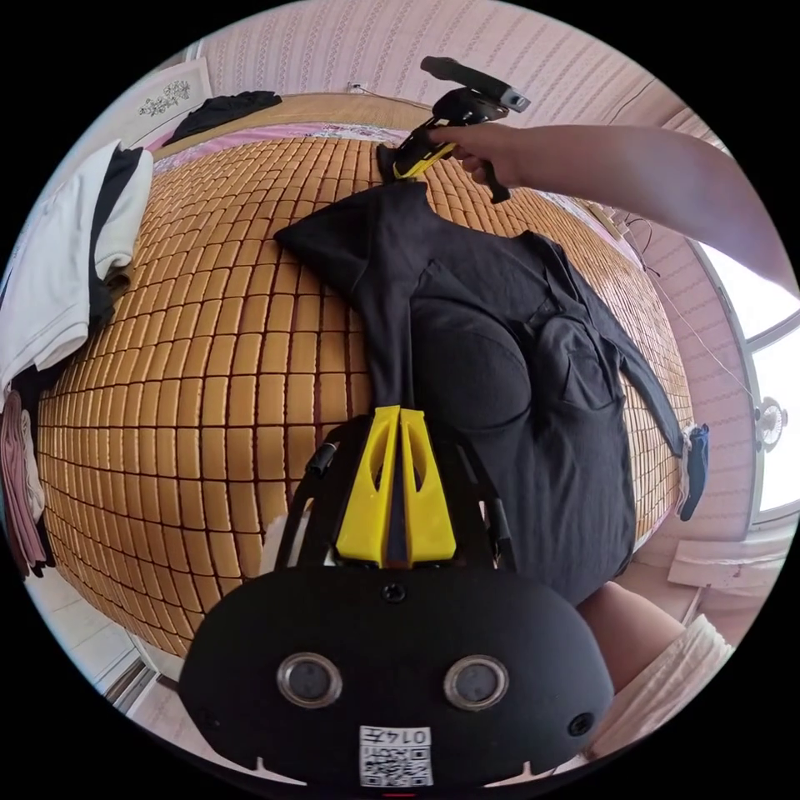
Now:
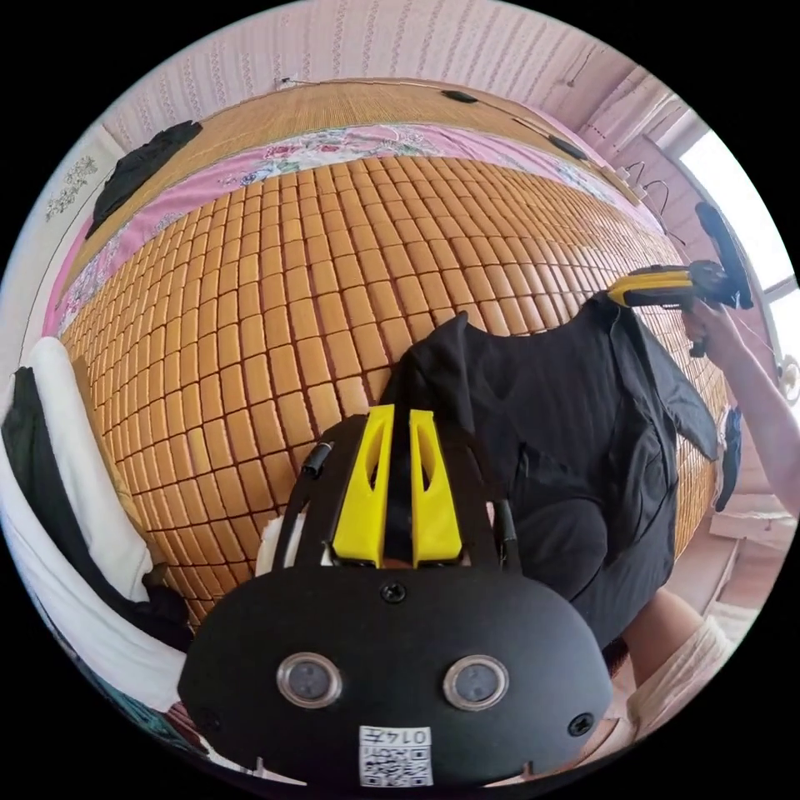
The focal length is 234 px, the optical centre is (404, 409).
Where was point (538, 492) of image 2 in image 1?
[440, 289]
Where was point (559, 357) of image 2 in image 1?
[477, 239]
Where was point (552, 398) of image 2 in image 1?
[464, 252]
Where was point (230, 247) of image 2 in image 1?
[284, 156]
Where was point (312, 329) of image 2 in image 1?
[314, 186]
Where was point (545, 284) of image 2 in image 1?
[479, 213]
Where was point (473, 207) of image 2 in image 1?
[443, 174]
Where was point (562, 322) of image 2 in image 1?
[487, 230]
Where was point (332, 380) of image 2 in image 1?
[313, 202]
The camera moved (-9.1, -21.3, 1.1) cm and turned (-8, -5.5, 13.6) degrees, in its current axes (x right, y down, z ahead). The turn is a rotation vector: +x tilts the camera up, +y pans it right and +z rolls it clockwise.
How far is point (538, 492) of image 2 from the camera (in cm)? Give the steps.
In image 1: (440, 289)
Lens distortion: too large to triangulate
Depth by eye: about 16.9 cm
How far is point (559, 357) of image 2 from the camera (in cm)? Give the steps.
In image 1: (477, 239)
Lens distortion: too large to triangulate
Depth by eye: about 19.0 cm
